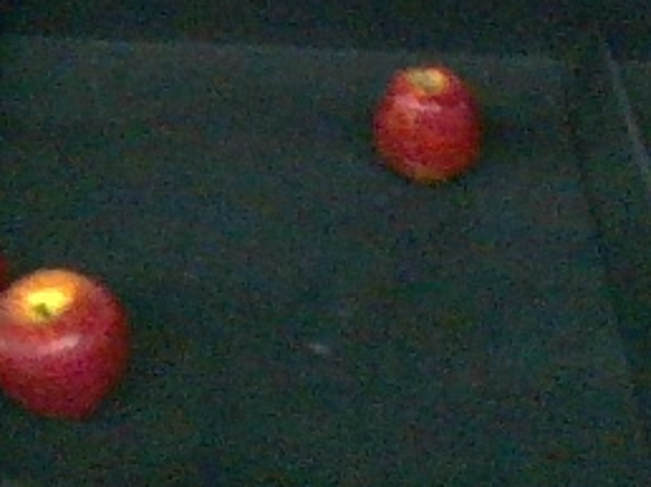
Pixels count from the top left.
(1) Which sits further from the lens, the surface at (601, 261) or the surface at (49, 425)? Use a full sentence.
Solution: Of the pair the surface at (49, 425) and the surface at (601, 261), the one farther out is the surface at (601, 261).
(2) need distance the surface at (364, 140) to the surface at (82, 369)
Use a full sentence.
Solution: A string stretched from the surface at (364, 140) to the surface at (82, 369) would measure 0.35 m.
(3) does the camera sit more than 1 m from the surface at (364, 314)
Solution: nope
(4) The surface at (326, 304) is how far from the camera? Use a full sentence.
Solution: The camera is separated from the surface at (326, 304) by 0.69 m.
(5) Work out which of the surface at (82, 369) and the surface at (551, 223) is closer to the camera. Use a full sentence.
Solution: Between the surface at (551, 223) and the surface at (82, 369), the nearer to the camera turns out to be the surface at (82, 369).
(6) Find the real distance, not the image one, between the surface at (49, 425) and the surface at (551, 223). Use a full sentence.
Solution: As the crow flies, the surface at (49, 425) to the surface at (551, 223) is 0.39 m.
